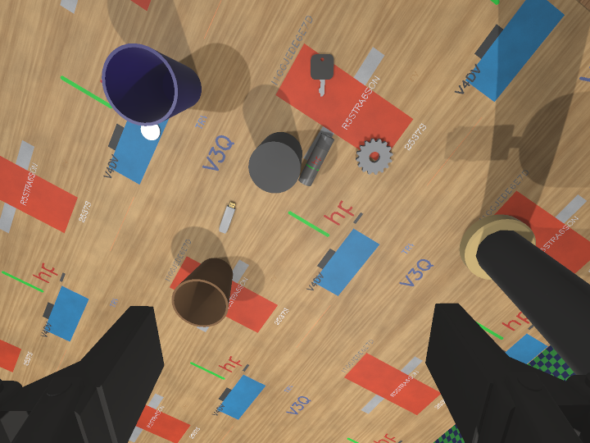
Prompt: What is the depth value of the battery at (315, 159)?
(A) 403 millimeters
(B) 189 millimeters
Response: (A)

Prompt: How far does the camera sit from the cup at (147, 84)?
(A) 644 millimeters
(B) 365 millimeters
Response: (B)

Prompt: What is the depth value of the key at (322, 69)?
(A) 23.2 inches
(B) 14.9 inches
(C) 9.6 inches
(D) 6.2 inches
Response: (B)

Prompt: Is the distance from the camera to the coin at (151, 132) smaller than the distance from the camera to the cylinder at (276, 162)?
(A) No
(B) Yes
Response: (A)

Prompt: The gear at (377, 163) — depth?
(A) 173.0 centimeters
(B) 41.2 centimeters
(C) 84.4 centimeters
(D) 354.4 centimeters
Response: (B)

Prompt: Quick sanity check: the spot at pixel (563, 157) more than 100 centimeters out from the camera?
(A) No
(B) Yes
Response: (A)

